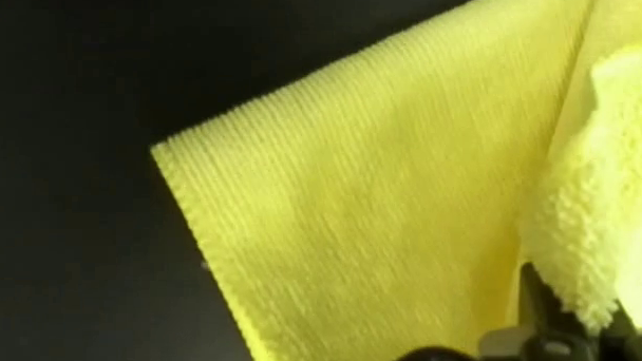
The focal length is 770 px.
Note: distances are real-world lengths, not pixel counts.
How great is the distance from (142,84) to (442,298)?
3.60 inches

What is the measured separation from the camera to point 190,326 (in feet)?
0.70

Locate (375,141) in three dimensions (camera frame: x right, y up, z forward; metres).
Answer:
(0.014, 0.010, 0.195)

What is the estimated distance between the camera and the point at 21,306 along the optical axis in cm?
20.5

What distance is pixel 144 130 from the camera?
199 mm

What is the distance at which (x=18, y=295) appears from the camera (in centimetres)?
20.4

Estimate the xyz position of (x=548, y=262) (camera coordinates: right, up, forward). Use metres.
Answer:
(0.046, -0.017, 0.152)

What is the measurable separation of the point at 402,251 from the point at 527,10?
70 mm

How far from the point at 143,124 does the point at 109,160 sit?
0.040 ft

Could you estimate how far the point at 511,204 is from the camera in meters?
0.20

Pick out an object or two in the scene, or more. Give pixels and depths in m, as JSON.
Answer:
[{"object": "yellow towel", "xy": [399, 213], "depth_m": 0.195}]

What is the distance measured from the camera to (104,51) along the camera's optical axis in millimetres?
193

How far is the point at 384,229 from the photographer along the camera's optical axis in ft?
0.64

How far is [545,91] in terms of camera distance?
7.63 inches

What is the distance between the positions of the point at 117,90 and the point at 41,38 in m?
0.02
